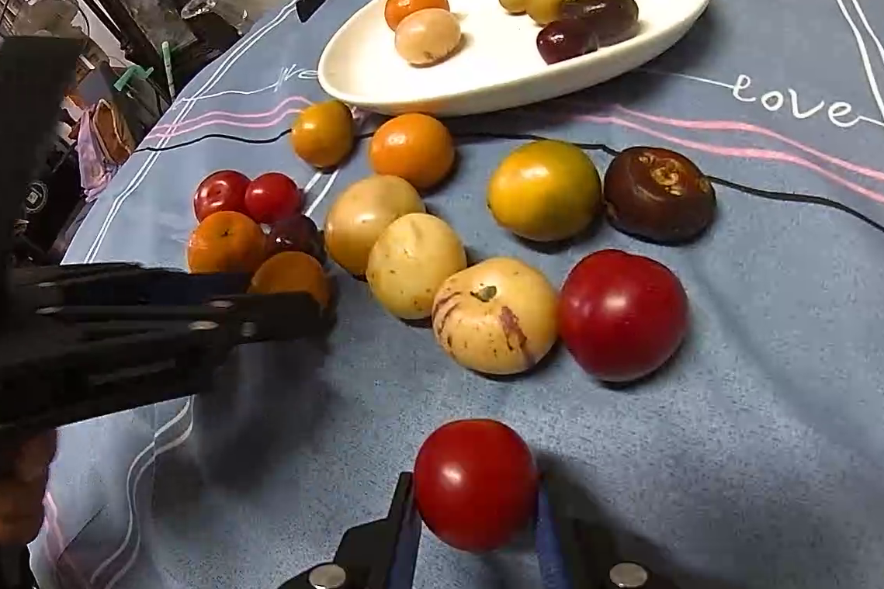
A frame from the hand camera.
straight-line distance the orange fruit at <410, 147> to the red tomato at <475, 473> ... 0.152 m
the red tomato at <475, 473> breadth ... 0.029 m
